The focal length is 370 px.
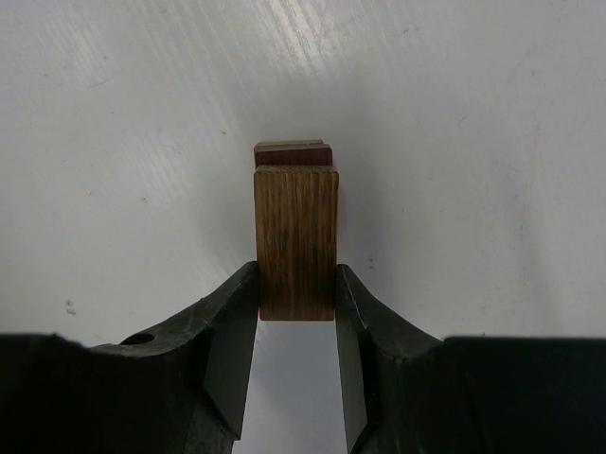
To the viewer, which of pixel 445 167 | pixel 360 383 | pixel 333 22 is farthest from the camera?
pixel 445 167

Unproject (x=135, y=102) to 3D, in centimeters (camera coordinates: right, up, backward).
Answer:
(-7.7, 5.3, -16.1)

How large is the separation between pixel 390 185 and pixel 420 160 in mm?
18

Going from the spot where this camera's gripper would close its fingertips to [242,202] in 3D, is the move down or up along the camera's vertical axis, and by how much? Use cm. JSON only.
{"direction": "up", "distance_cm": 2.9}

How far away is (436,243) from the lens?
0.606ft

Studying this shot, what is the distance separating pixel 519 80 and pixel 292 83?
0.099 m

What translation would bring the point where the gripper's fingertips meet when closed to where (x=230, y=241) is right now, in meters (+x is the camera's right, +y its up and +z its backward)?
(-0.034, 0.011, -0.034)

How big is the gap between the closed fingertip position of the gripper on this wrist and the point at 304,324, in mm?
61

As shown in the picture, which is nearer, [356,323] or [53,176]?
[356,323]

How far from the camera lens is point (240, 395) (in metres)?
0.110

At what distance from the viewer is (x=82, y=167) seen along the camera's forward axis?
0.559 ft

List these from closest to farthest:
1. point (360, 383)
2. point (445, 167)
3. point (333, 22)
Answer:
point (360, 383) < point (333, 22) < point (445, 167)

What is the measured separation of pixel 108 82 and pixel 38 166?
5.3 cm

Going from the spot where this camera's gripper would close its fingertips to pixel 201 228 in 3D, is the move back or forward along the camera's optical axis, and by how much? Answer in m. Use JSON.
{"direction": "forward", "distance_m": 0.032}

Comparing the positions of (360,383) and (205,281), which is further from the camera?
(205,281)

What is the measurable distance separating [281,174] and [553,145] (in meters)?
0.130

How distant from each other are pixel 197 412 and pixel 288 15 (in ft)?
0.479

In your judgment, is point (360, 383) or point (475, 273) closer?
point (360, 383)

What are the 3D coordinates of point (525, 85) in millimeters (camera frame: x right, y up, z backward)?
(94, 61, -160)

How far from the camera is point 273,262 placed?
136mm

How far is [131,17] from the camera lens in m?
0.150

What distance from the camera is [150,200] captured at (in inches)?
6.92

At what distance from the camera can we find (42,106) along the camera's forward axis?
0.529 ft

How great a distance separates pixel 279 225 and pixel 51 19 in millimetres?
128

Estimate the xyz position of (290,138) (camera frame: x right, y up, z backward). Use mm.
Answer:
(-10, 38, -167)

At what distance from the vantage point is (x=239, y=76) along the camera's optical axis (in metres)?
0.158

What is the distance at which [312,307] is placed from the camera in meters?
0.141
